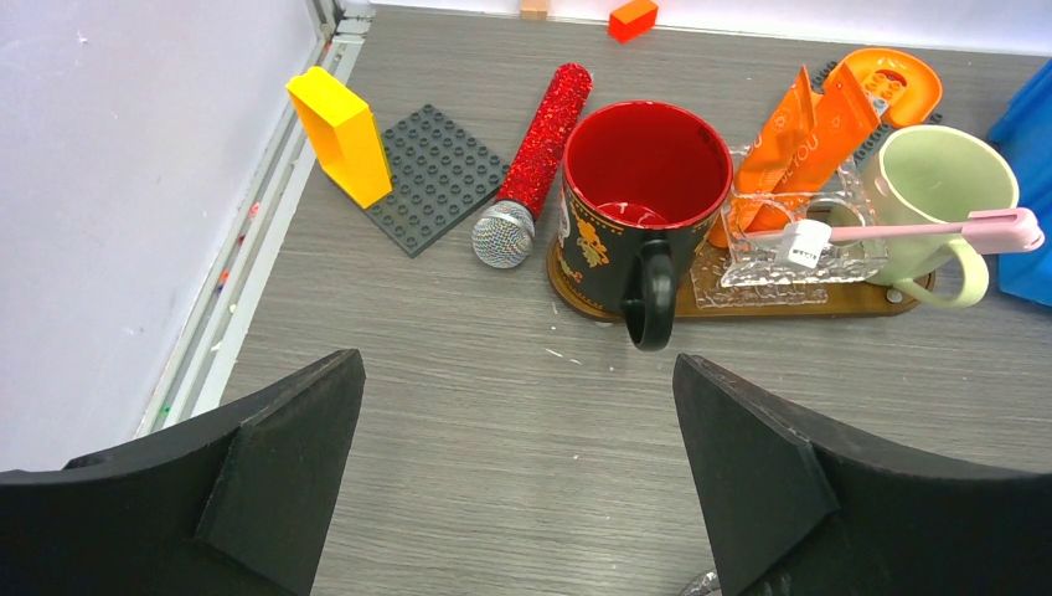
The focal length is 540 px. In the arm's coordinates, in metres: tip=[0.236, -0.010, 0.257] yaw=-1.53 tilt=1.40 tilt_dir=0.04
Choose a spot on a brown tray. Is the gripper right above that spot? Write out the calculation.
Brown tray: at (830, 298)
Spot straight below the gripper: (520, 509)
Offset right in the picture ≈ 0.238 m
Offset up in the picture ≈ 0.144 m
Picture right, in the arm's axes = (cos(yaw), sin(yaw)) = (cos(-1.53), sin(-1.53)) = (0.041, -0.999)
Picture up, in the arm's axes = (-sin(yaw), cos(yaw)) = (0.999, 0.041)
Move = offset right * picture right + offset up * picture up = 0.238 * (0.041, -0.999) + 0.144 * (0.999, 0.041) = (0.154, -0.232) m
New position = tip + move = (0.236, -0.010) + (0.154, -0.232) = (0.390, -0.242) m
Length of the move = sqrt(0.154^2 + (-0.232)^2) = 0.278 m
Lined up (within 0.02 m)? 0.278 >= 0.02, so no
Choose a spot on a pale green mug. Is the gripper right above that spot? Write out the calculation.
Pale green mug: at (937, 174)
Spot straight below the gripper: (520, 509)
Offset right in the picture ≈ 0.307 m
Offset up in the picture ≈ 0.214 m
Picture right, in the arm's axes = (cos(yaw), sin(yaw)) = (cos(-1.53), sin(-1.53)) = (0.041, -0.999)
Picture up, in the arm's axes = (-sin(yaw), cos(yaw)) = (0.999, 0.041)
Move = offset right * picture right + offset up * picture up = 0.307 * (0.041, -0.999) + 0.214 * (0.999, 0.041) = (0.226, -0.298) m
New position = tip + move = (0.236, -0.010) + (0.226, -0.298) = (0.462, -0.308) m
Length of the move = sqrt(0.226^2 + (-0.298)^2) = 0.374 m
Lined up (within 0.02 m)? 0.374 >= 0.02, so no
